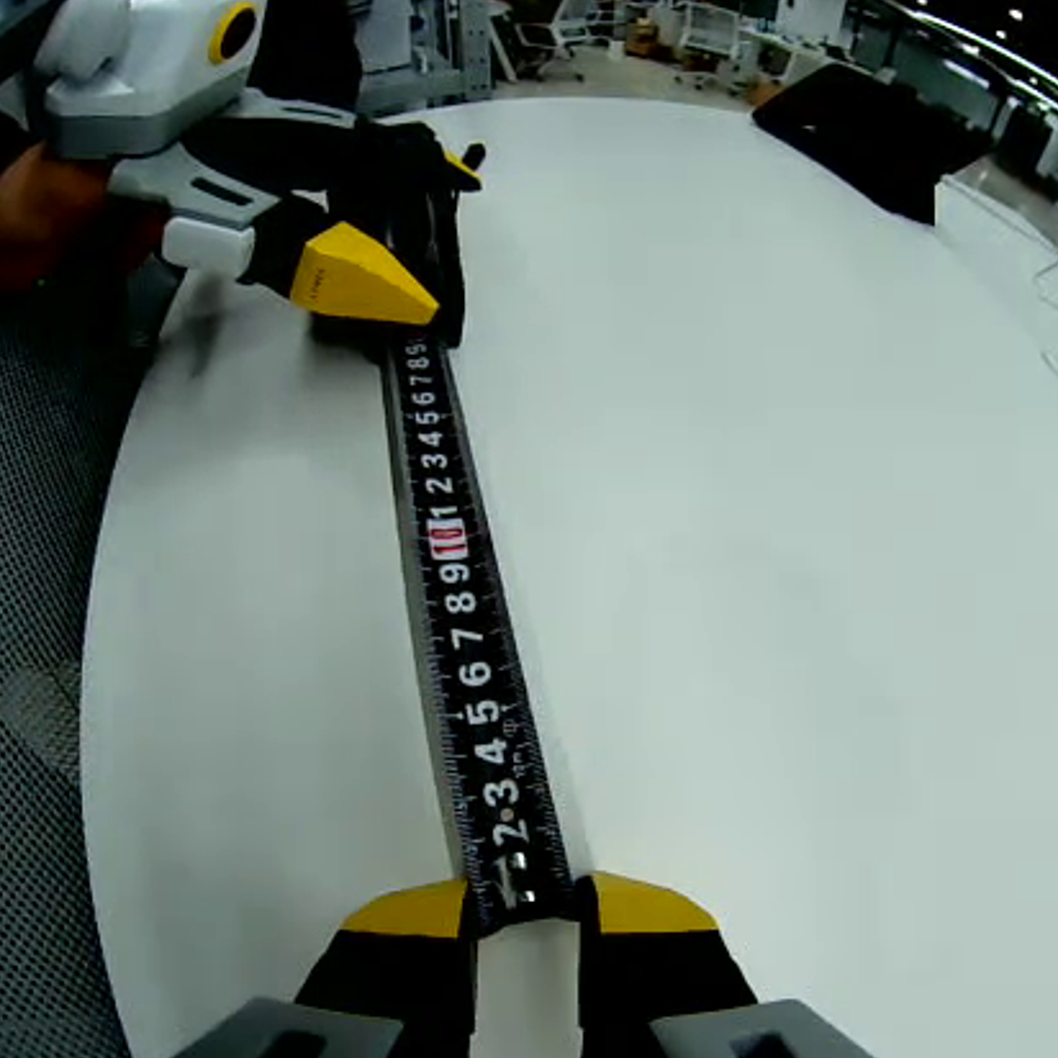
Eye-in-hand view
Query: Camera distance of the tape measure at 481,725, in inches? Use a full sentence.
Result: The distance between the lens and the tape measure at 481,725 is 4.8 in.
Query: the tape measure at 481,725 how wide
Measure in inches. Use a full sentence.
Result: Width-wise, the tape measure at 481,725 comes in at 0.9 in.
